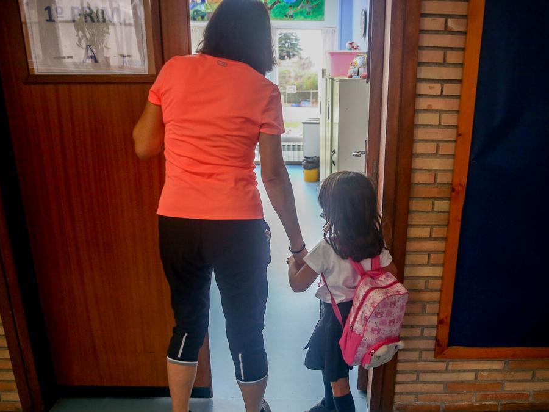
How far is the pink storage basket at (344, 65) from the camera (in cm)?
430.5
